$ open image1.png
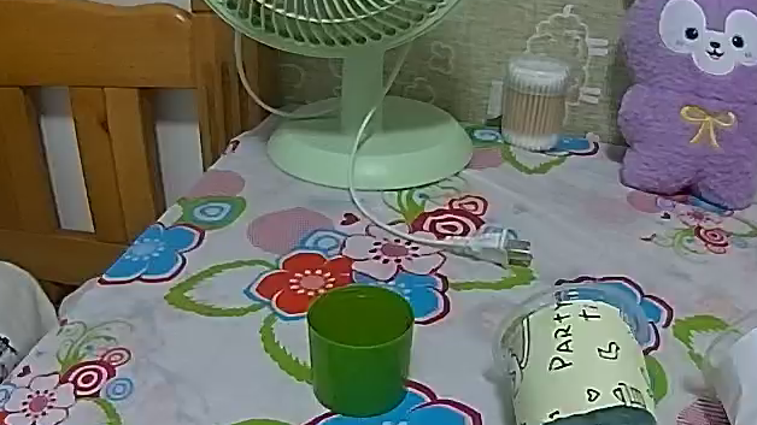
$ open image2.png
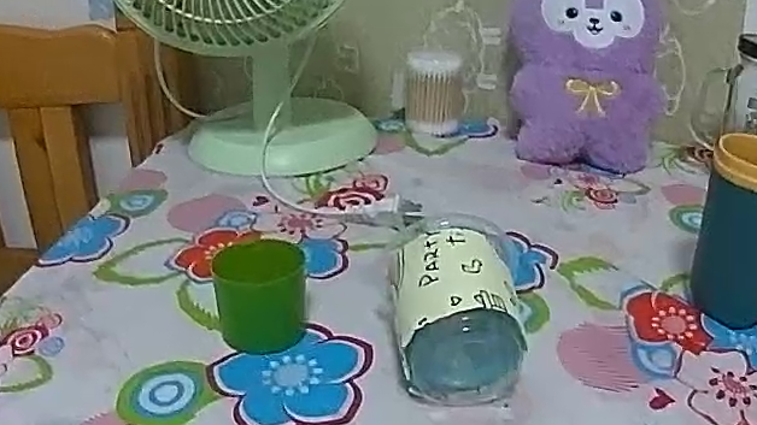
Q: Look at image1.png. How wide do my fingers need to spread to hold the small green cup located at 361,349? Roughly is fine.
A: approx. 2 inches
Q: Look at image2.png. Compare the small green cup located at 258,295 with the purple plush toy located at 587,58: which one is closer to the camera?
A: the small green cup
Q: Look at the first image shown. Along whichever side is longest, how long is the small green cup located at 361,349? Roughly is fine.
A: approx. 3 inches
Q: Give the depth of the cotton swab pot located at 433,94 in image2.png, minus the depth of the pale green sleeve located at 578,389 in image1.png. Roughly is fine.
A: 15 inches
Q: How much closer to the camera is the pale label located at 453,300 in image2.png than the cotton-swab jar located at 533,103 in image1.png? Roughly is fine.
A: 12 inches
